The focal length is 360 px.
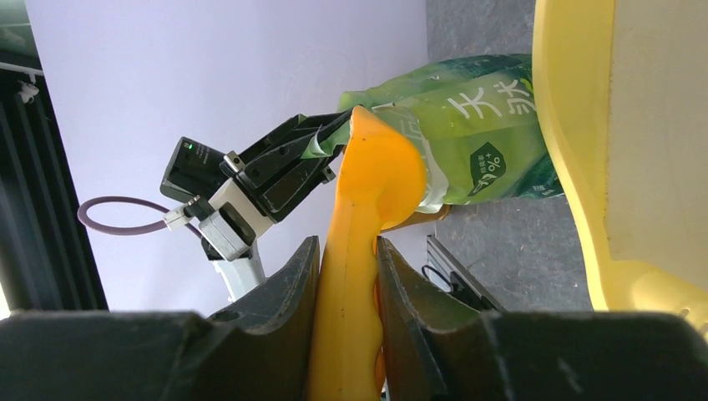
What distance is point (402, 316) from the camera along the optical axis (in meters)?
0.072

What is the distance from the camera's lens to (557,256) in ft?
1.479

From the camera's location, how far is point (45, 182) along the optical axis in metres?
2.170

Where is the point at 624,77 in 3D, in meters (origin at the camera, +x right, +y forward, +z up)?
(0.187, 0.246, 0.086)

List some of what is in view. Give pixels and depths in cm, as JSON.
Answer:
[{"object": "scoop", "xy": [371, 180], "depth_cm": 17.2}]

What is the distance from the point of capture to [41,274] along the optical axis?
2067 mm

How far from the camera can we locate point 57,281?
216.1cm

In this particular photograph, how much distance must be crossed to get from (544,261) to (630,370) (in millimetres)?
510

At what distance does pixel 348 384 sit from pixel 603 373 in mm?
70

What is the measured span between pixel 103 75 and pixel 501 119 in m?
0.963

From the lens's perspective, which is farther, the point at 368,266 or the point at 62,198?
the point at 62,198

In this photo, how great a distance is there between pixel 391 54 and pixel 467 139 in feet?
2.486

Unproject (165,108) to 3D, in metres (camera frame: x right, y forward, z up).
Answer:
(-0.466, 0.892, 0.232)

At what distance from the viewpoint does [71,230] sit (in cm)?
229.8

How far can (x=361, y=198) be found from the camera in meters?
0.159

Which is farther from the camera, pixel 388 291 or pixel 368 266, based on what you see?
pixel 368 266

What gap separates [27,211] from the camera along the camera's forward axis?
202.7 cm

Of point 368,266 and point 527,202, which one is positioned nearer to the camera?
point 368,266
